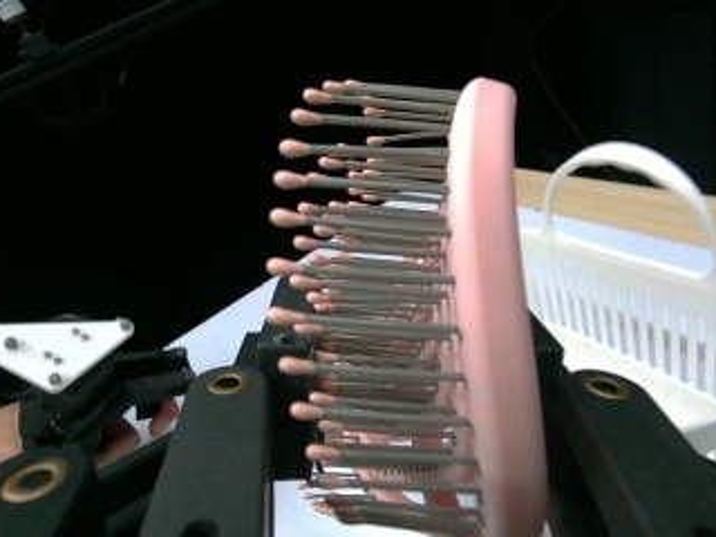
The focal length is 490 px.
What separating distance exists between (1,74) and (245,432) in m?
0.973

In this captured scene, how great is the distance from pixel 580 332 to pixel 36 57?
0.907 meters

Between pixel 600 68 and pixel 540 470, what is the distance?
4.556ft

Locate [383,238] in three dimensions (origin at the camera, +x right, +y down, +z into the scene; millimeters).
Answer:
(4, -5, 82)

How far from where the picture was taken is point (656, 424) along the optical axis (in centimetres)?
6.4

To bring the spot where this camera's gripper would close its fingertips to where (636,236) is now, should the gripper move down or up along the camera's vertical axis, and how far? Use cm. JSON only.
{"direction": "up", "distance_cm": 3.2}

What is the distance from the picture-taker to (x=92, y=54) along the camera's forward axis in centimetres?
81.7

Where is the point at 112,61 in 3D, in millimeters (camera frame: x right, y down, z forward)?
(-450, -381, 871)

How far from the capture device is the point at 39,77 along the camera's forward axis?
79.3cm

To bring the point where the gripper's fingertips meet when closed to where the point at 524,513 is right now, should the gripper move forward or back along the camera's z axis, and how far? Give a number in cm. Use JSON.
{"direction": "back", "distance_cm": 5.2}

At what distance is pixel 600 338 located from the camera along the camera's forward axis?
287 mm

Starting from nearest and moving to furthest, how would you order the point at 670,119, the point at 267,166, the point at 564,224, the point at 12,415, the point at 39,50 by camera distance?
the point at 12,415 → the point at 564,224 → the point at 39,50 → the point at 267,166 → the point at 670,119

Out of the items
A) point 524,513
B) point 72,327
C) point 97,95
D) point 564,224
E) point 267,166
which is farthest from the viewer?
point 267,166

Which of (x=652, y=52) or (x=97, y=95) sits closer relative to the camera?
(x=97, y=95)

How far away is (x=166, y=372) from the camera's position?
35.2 cm

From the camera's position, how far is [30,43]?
2.516 ft

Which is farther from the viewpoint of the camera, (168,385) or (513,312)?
(168,385)

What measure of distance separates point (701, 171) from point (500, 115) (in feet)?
4.619

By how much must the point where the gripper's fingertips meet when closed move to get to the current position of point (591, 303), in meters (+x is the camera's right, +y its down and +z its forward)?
(0.128, 0.013, 0.167)

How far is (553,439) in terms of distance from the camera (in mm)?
73

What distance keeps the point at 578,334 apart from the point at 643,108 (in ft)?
3.791

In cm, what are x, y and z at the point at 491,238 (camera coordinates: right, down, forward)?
(1.8, -0.4, 6.5)

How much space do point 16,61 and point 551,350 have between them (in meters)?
1.016

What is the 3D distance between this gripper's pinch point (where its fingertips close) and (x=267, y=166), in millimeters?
1014

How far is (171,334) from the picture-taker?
42.59 inches

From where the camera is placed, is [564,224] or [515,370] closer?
[515,370]

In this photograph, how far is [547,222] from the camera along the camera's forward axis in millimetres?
269
